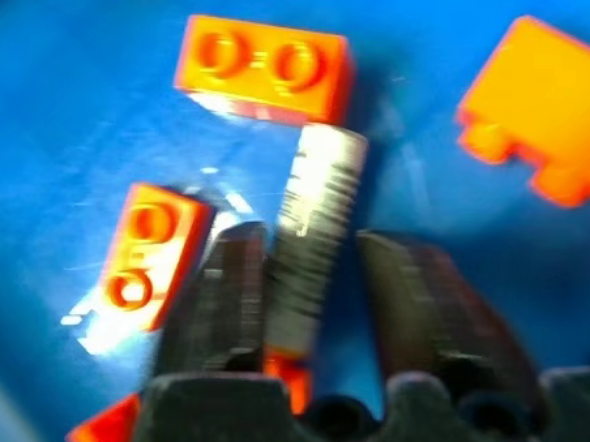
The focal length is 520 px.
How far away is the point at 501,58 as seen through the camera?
0.09m

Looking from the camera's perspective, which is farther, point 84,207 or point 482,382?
point 84,207

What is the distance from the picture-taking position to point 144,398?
0.196ft

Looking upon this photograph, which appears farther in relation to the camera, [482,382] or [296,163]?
[296,163]

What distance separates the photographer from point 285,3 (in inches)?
4.45

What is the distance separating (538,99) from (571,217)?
0.03 m

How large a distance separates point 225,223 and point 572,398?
0.246 ft

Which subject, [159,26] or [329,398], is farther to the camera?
[159,26]

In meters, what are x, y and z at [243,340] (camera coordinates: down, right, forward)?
(0.016, -0.007, 0.068)

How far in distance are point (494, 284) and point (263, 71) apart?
0.06m

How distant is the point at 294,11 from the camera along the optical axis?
0.11m

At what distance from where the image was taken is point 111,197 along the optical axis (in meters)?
0.12

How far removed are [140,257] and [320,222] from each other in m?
0.04

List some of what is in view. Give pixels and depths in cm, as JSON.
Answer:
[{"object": "battery", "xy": [310, 222], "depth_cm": 10.8}]

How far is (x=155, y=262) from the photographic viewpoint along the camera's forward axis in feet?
0.35

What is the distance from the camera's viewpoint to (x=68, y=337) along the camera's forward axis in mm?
118

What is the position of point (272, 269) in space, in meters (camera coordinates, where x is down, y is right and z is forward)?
(0.010, -0.005, 0.111)

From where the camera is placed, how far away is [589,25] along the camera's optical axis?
99mm
